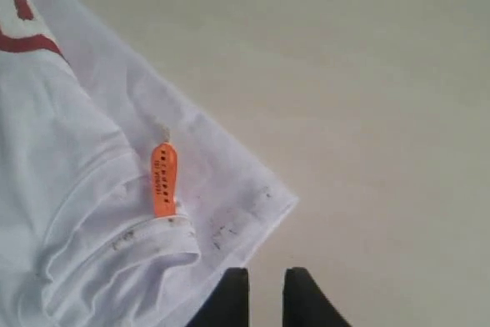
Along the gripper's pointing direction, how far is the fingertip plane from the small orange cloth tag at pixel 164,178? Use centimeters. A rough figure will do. approximately 18 cm
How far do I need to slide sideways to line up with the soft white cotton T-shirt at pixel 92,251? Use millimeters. left by 112 mm
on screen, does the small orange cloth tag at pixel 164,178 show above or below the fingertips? above
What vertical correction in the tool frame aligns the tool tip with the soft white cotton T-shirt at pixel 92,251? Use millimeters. down by 65 mm
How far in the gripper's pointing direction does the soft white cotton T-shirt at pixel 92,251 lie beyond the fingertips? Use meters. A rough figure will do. approximately 0.14 m
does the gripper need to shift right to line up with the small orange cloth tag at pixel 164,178 no
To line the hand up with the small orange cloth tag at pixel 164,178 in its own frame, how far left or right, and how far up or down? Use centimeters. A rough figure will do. left by 7 cm, down by 3 cm
